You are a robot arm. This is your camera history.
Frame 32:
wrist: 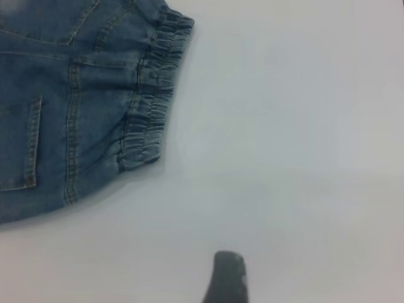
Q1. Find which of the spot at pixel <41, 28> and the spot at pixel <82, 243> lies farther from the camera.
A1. The farther one is the spot at pixel <41, 28>.

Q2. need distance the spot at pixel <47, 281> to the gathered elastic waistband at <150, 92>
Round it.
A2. 23 cm or so.

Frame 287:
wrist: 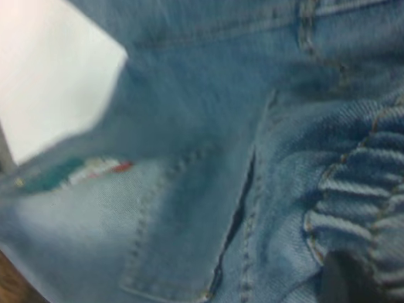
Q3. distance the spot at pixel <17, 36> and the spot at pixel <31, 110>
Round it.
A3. Somewhere around 12 cm.

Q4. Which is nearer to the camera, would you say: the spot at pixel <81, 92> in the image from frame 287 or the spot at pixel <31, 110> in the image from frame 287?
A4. That's the spot at pixel <81, 92> in the image from frame 287.

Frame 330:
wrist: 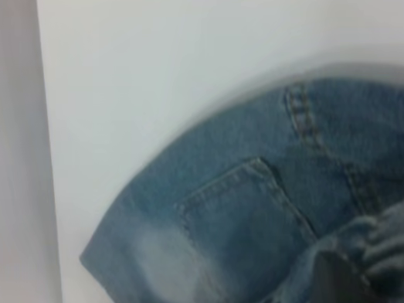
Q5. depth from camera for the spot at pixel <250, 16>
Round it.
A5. Its depth is about 20 cm.

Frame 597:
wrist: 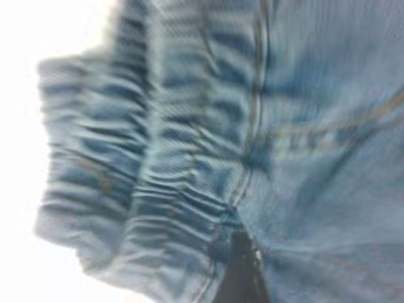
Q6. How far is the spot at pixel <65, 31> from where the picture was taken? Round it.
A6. Maybe 19 cm.

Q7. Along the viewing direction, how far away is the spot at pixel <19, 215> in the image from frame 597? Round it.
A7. 22 cm, roughly.

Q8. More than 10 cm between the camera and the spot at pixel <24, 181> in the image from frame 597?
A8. yes

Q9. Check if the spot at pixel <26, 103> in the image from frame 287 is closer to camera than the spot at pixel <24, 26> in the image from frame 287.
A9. no

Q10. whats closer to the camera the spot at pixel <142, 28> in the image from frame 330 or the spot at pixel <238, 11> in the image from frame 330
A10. Closer: the spot at pixel <238, 11> in the image from frame 330

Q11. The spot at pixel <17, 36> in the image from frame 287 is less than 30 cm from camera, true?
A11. no

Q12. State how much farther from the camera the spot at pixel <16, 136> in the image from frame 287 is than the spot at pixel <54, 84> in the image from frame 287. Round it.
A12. About 25 cm further away.

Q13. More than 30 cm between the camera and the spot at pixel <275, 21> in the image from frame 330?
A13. no

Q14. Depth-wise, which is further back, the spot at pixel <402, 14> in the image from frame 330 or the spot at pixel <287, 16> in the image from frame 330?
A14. The spot at pixel <287, 16> in the image from frame 330, it's more distant.

